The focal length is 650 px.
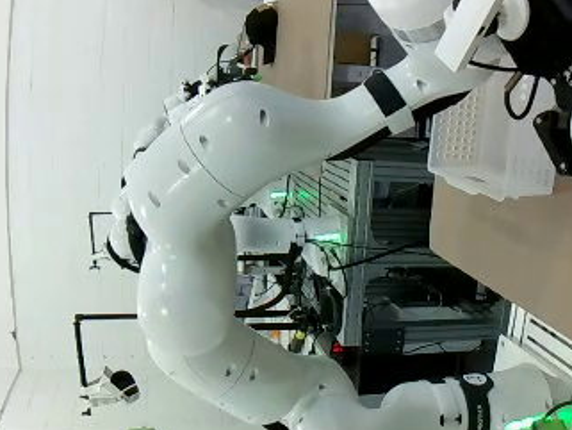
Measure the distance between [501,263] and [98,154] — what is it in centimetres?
432.8

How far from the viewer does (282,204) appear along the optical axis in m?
2.656

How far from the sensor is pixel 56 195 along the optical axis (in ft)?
15.507

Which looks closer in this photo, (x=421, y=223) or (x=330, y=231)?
(x=330, y=231)

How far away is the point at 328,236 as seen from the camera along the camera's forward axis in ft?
6.450

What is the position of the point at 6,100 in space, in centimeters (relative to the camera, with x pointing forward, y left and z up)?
(449.7, 209.5, 87.4)

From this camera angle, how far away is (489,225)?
2.810 feet

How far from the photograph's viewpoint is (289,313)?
90.10 inches

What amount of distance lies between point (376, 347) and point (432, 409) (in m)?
1.175

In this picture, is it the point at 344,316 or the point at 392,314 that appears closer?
the point at 344,316

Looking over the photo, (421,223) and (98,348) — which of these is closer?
(421,223)

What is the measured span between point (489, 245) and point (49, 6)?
14.664 ft

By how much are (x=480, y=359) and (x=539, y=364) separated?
169.9cm

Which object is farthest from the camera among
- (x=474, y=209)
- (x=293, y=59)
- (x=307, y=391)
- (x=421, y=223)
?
(x=421, y=223)

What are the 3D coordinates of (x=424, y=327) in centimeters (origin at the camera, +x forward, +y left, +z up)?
(212.1, -46.8, -37.7)

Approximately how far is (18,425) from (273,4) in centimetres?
325.0

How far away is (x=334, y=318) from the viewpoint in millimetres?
2003

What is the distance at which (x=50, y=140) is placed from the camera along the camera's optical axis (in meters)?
4.646

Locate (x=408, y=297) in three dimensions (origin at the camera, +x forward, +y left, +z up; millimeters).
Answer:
(2432, -471, -312)

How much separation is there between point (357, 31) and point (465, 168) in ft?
9.978

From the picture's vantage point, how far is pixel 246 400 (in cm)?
78.2

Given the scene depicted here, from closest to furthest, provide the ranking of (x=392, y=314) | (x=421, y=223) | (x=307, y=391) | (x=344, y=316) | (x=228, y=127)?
(x=228, y=127) → (x=307, y=391) → (x=344, y=316) → (x=392, y=314) → (x=421, y=223)

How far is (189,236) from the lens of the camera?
2.148 ft
